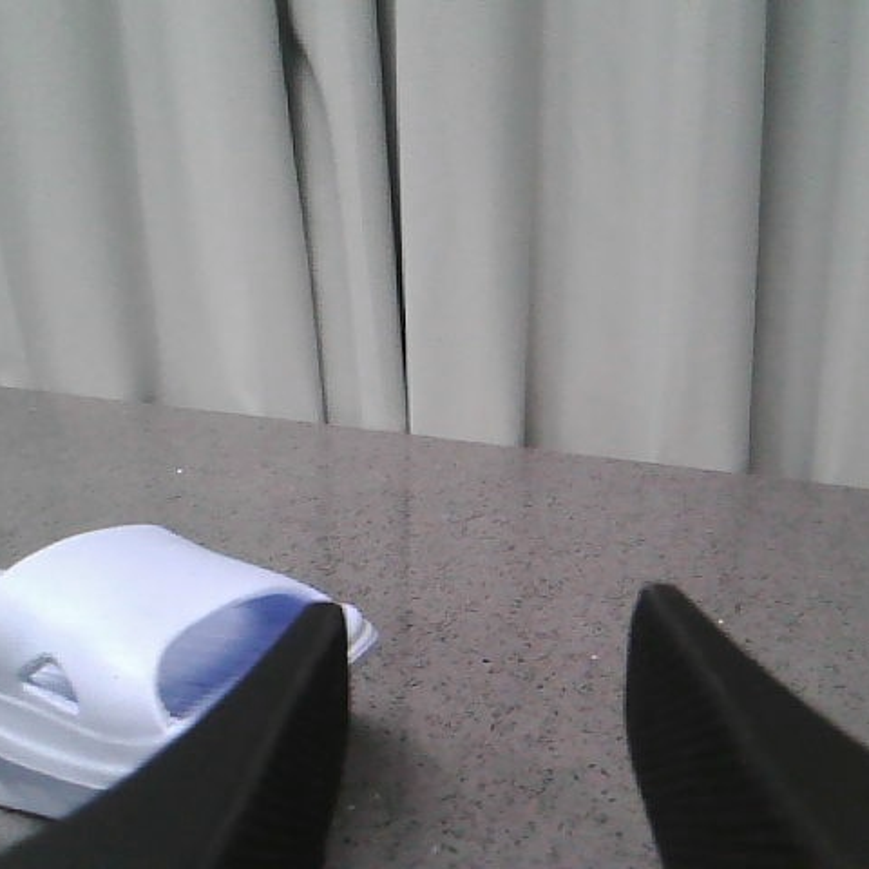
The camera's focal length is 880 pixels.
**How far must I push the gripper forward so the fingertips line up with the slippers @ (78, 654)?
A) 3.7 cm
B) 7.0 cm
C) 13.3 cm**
C

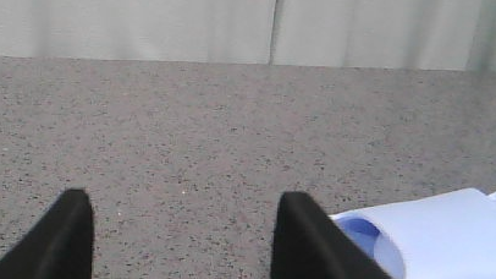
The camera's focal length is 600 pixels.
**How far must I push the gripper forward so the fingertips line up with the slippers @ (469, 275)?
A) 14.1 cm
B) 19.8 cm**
A

